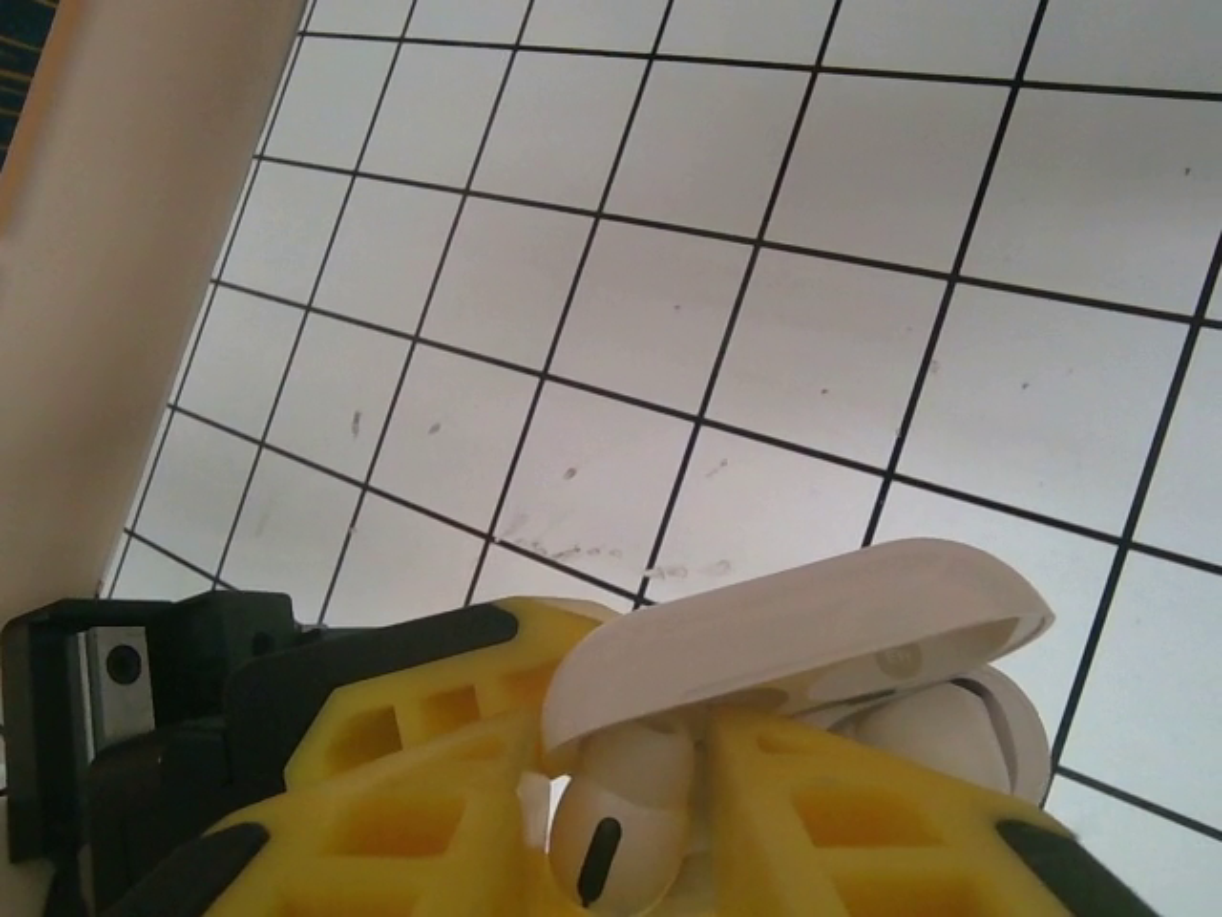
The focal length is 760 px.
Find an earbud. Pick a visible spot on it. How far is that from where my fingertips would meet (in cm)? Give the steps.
Where the fingertips would meet: pixel (627, 744), depth: about 9.3 cm
Earbud: pixel (621, 826), depth: about 8.3 cm
Forward = object depth - fingertip depth = 8.3 - 9.3 = -1.0 cm
Right of the fingertips: about -0.1 cm
Down from the fingertips: about 0.5 cm
Straight-line distance = sqrt(forward^2 + right^2 + down^2) = sqrt((-1.0)^2 + (-0.1)^2 + 0.5^2) = 1.1 cm
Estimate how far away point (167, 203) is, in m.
0.59
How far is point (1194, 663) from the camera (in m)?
0.30
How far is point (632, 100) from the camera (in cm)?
44.6
